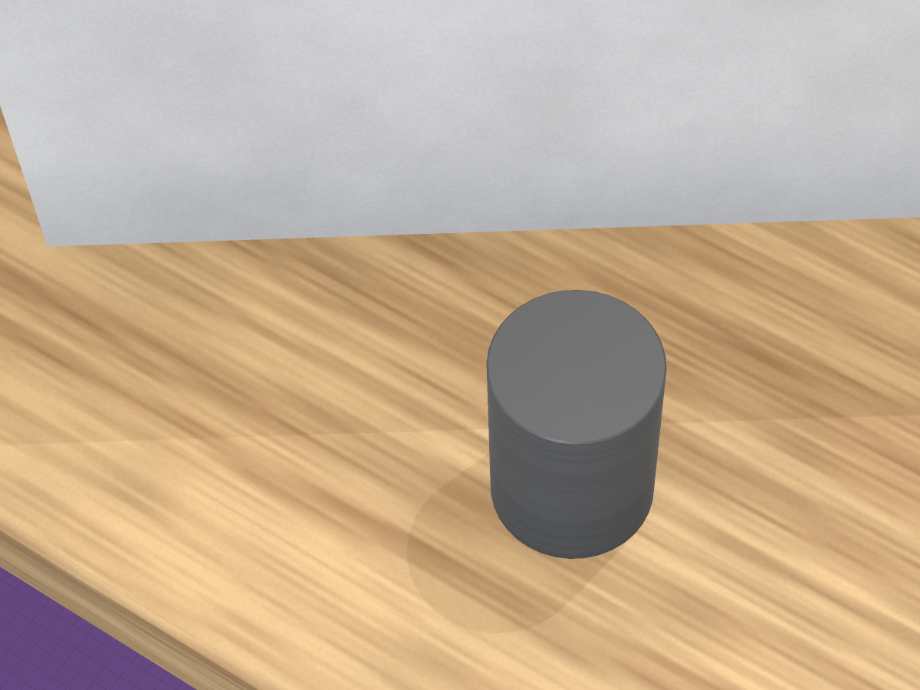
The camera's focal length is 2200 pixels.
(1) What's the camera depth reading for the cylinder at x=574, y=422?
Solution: 42.8 centimetres
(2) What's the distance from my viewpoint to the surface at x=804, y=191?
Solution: 50.3 centimetres
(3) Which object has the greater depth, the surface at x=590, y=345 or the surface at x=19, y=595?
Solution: the surface at x=19, y=595
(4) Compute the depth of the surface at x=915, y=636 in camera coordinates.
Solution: 45.8 centimetres
